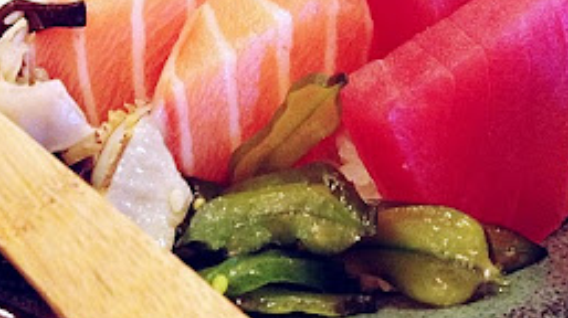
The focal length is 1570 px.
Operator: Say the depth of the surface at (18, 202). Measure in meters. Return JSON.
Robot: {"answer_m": 0.233}
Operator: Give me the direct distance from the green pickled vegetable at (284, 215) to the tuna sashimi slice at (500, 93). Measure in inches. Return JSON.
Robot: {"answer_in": 1.6}
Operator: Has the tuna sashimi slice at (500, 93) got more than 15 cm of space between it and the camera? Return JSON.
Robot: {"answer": true}
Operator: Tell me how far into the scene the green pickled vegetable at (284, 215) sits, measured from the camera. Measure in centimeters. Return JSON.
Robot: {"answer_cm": 25.8}
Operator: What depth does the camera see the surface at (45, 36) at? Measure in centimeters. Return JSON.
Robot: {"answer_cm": 28.5}
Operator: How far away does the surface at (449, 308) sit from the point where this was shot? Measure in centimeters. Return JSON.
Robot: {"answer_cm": 24.8}
